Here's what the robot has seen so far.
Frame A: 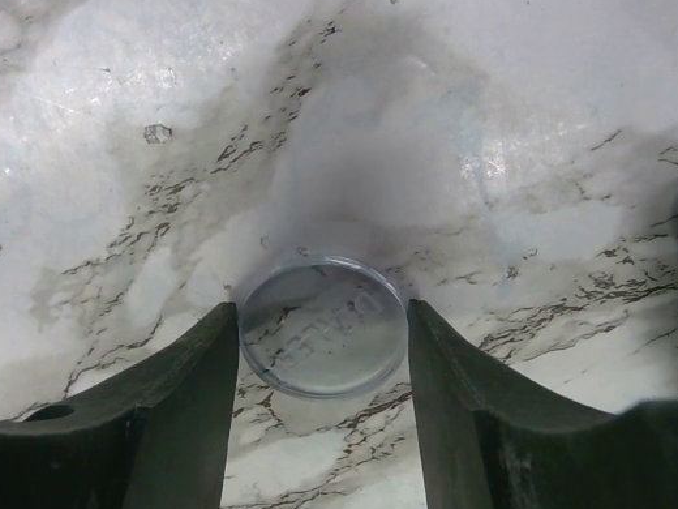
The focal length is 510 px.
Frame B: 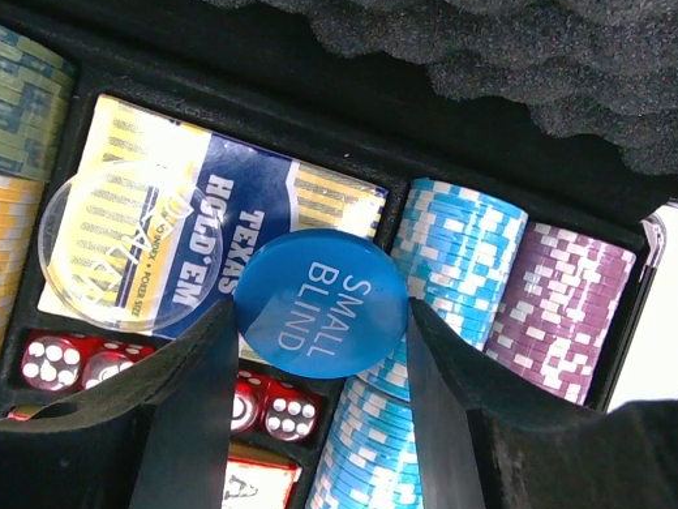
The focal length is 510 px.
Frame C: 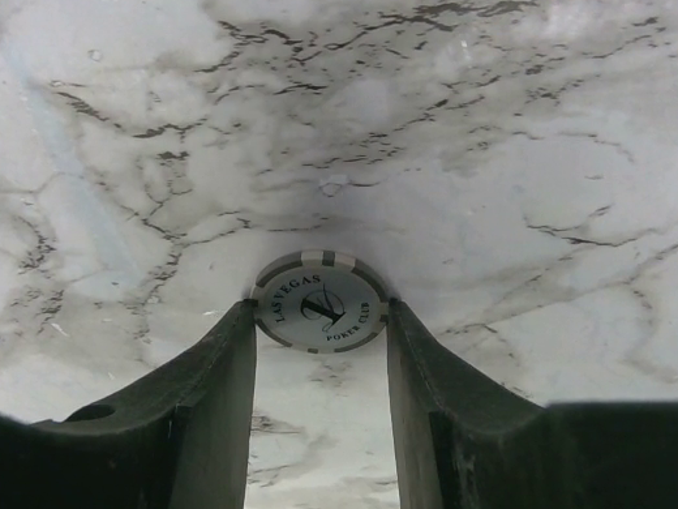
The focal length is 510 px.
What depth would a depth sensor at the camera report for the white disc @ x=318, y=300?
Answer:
14.4 cm
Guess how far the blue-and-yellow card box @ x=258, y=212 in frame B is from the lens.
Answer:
15.8 cm
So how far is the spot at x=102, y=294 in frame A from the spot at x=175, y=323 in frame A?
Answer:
2.3 cm
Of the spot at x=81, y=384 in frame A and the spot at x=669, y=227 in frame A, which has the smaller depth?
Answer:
the spot at x=669, y=227 in frame A
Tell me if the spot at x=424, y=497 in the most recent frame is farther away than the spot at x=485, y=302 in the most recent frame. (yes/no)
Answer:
no
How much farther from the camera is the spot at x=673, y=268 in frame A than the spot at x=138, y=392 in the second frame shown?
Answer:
5.8 cm
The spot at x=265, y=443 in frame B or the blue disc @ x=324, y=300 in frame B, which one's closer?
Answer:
the blue disc @ x=324, y=300 in frame B
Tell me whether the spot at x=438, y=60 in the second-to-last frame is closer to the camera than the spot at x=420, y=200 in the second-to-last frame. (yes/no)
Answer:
yes
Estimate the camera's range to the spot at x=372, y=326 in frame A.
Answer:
15.4 cm
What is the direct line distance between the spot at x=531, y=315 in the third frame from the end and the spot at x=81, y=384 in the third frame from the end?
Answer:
14.4 cm
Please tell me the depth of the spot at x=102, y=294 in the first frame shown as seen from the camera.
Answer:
15.1 cm
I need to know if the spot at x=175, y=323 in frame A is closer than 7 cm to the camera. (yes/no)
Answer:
no
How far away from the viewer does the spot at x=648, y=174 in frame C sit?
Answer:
11.7 cm
